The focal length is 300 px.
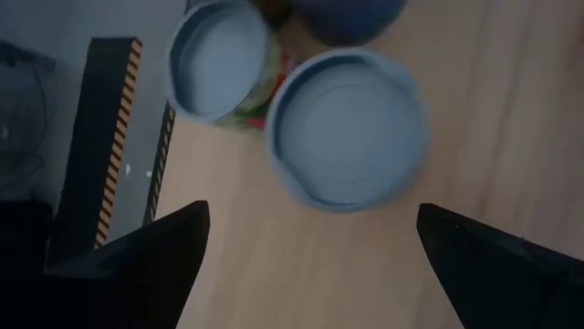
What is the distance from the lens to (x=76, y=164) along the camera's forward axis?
1.697 meters

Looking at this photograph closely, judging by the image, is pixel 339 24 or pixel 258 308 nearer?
pixel 339 24

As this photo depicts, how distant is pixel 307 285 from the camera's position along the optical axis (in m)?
0.173

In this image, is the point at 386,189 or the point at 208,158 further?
the point at 208,158

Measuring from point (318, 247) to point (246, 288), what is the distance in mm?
58

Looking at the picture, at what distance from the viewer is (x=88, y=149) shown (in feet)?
5.434

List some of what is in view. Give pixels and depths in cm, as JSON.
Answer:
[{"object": "red-labelled can", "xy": [224, 68], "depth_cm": 14.7}]

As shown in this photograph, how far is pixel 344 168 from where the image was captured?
0.370 ft

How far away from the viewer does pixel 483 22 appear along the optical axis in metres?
0.185

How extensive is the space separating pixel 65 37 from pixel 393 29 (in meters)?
2.442

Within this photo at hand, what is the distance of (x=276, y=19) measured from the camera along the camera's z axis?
0.185 meters

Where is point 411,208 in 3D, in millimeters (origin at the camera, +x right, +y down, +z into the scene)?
(61, 21, 153)

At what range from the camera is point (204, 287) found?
204 millimetres

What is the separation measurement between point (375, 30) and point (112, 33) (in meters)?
1.994

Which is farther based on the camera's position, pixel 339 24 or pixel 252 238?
pixel 252 238

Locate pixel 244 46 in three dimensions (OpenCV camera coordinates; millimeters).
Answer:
(-24, -58, 142)

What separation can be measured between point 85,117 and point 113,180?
18.32 inches

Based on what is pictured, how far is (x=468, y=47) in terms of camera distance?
0.483 ft
